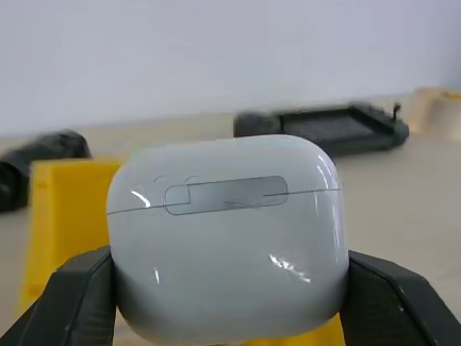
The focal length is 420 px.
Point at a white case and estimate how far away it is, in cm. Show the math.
Position in the image: (226, 240)
Opposite edges: (110, 252), (343, 229)
Size in pixels = √((343 - 110)² + (252 - 229)²) = 234 px
Actual size ≈ 5.1 cm
Depth = focal length · actual size / size in pixels = 420 · 5.1 / 234 = 9.2 cm
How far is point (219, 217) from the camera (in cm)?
9.0
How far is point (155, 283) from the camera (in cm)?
9.0
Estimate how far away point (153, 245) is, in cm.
9.0
